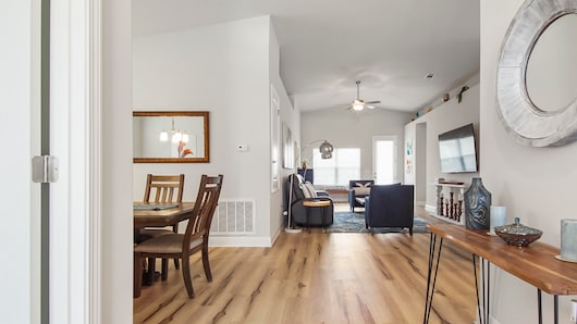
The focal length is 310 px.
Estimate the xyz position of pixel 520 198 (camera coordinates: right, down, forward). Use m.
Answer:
(1.19, 0.19, 1.51)

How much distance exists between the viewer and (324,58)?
5594 mm

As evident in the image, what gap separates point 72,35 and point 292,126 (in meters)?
6.53

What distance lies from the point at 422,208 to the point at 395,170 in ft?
6.02

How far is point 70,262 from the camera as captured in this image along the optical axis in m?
1.02

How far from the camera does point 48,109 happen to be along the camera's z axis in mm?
1046

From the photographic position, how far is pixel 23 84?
1.00m

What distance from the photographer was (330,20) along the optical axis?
13.8 feet

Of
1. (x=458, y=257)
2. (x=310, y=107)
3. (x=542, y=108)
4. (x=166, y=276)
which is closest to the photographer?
(x=542, y=108)

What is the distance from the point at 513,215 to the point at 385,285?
1341 millimetres

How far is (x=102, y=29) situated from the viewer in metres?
1.16

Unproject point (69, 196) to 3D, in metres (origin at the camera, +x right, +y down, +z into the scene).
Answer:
(-0.68, 0.11, 1.03)

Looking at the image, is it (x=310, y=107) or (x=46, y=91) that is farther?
(x=310, y=107)

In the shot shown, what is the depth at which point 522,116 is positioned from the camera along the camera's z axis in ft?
4.71

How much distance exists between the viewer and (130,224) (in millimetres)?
1305

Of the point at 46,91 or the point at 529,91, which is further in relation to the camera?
the point at 529,91

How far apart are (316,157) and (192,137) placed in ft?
20.6

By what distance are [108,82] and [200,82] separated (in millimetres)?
3242

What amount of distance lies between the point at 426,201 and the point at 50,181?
849cm

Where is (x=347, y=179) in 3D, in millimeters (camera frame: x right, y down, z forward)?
(1970, 593, 10082)

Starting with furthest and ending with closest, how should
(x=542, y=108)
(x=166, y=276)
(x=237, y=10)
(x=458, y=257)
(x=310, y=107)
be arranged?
(x=310, y=107) > (x=237, y=10) > (x=458, y=257) > (x=166, y=276) > (x=542, y=108)

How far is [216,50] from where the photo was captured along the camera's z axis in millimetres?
4280

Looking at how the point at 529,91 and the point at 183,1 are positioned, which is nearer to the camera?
the point at 529,91
